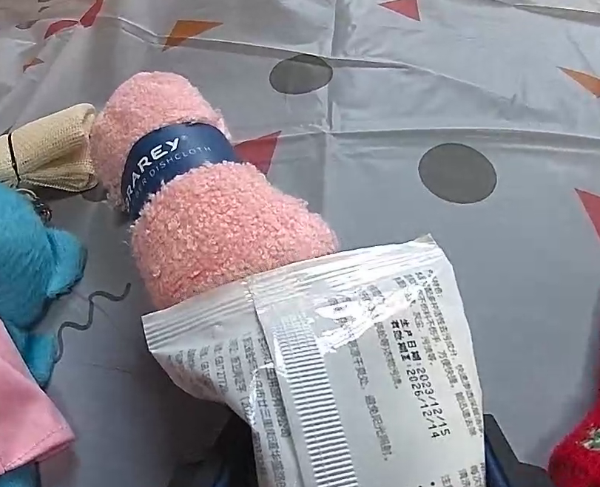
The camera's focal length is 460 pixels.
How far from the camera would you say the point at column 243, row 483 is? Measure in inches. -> I'd say 3.4 inches.
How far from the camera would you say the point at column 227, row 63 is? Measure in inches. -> I'd say 8.9 inches.
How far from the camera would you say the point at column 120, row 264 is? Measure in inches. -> I'd say 6.6 inches.
